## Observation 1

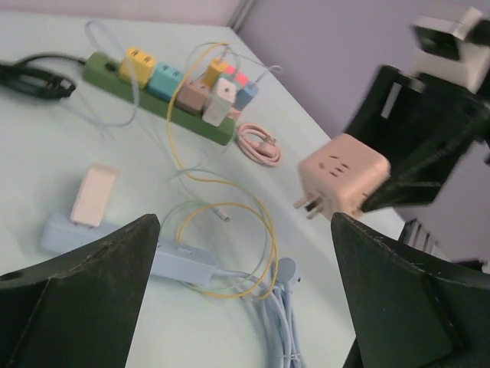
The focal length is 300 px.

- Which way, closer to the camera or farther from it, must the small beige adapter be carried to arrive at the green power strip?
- farther
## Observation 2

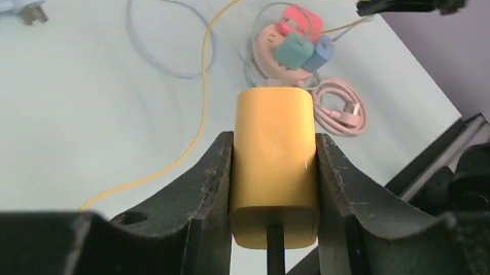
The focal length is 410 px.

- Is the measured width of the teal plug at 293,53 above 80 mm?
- no
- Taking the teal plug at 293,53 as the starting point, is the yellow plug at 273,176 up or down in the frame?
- down
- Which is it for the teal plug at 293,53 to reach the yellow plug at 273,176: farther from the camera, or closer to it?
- closer
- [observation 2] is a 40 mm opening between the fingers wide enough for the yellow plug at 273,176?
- yes
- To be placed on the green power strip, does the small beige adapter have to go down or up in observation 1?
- up
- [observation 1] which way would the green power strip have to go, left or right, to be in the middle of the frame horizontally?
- right
